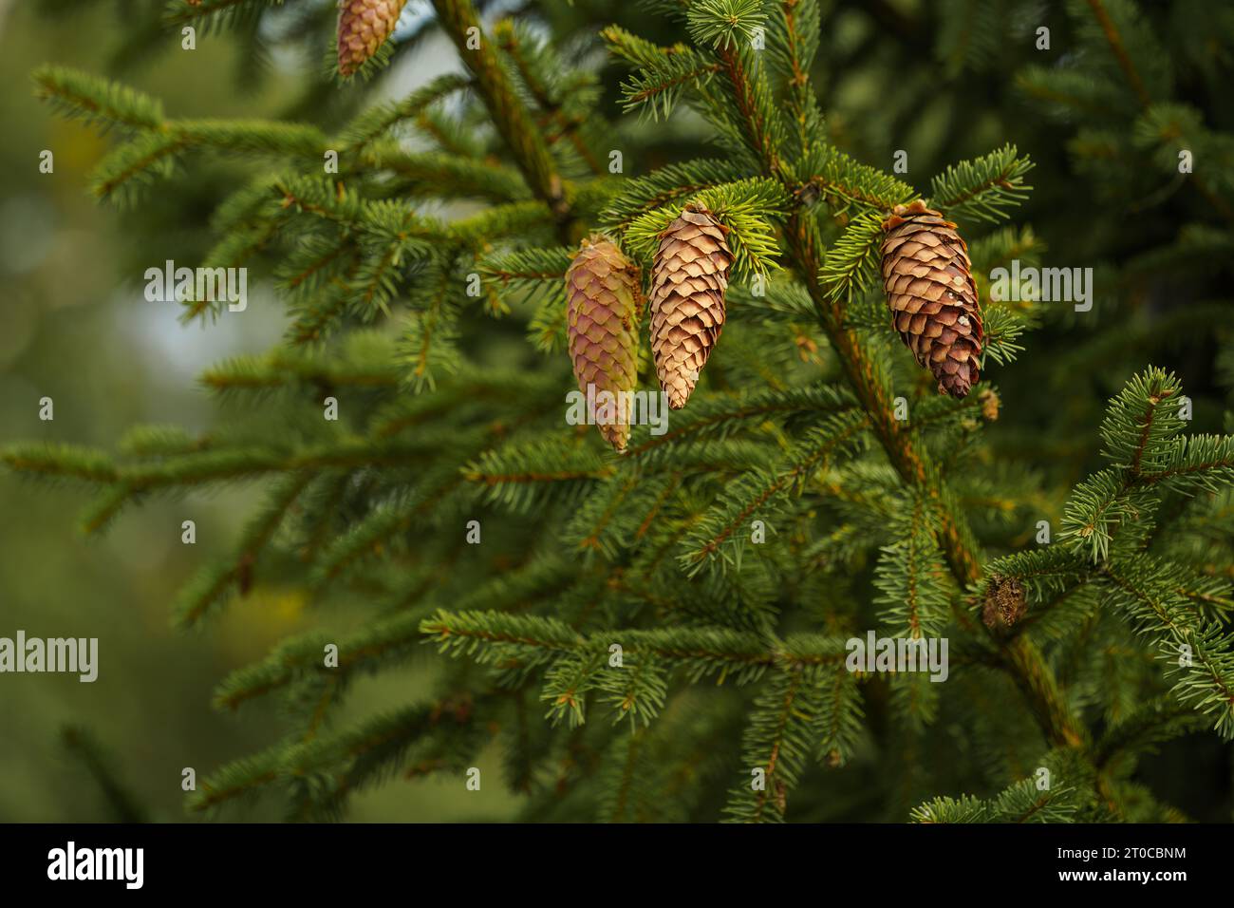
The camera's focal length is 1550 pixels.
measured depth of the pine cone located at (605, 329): 78.0 cm.
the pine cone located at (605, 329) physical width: 3.5 cm.
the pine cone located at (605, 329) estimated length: 10.8 cm.
